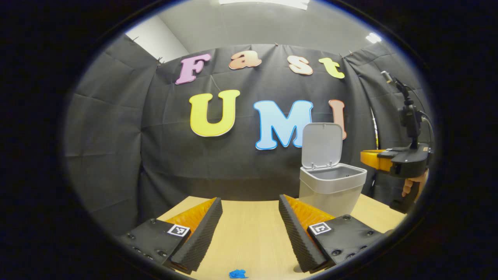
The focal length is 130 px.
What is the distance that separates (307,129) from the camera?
510 millimetres

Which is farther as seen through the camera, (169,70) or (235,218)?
(169,70)

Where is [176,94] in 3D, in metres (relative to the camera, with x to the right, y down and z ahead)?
(-0.579, -0.452, 0.810)

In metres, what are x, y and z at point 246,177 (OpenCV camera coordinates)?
(-0.011, 0.244, 0.790)

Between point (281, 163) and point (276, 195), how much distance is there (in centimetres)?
25.6

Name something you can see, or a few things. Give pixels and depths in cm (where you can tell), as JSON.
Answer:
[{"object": "grey desktop bin", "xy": [331, 186], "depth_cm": 29.6}, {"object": "small blue scrap", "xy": [237, 273]}, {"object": "wooden table", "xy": [249, 233], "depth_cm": 41.2}]

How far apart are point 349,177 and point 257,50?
1.22 metres

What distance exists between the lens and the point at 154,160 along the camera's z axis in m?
0.81

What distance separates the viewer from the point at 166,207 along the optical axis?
81.7 centimetres

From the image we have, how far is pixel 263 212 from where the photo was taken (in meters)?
0.60

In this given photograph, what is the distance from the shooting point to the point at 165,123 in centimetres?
80.5

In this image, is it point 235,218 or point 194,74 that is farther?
point 194,74

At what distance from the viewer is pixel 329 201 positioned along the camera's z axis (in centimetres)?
29.6

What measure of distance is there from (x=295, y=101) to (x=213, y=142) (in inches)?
25.78

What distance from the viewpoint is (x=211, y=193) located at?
0.80 meters

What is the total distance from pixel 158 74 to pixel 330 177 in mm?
1724

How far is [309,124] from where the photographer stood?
50.7 cm

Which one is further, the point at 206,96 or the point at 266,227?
the point at 206,96
